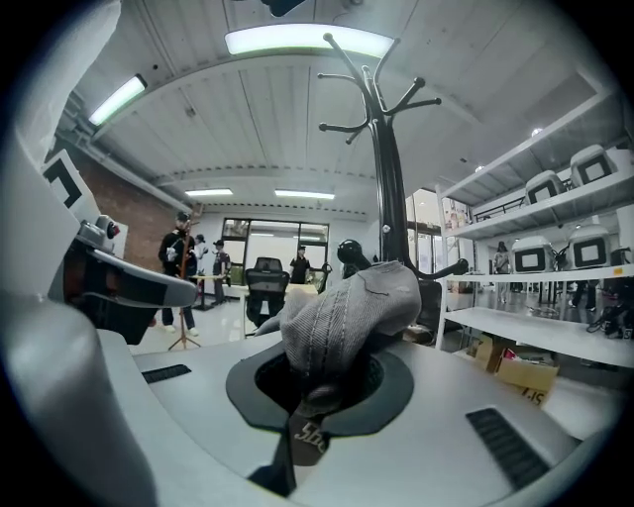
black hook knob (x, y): (349, 253)
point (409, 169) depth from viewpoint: 2.22 meters
